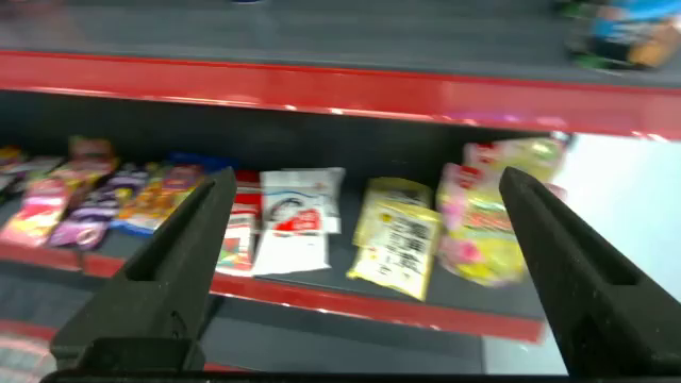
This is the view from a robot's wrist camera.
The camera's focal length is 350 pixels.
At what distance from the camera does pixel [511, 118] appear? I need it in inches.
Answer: About 12.3 in
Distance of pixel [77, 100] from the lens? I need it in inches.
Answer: About 31.9 in
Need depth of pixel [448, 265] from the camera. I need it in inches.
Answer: About 25.6 in
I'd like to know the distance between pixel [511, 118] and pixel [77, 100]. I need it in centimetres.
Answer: About 92.7 cm
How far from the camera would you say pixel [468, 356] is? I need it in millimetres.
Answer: About 926 mm
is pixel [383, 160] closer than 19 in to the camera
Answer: No
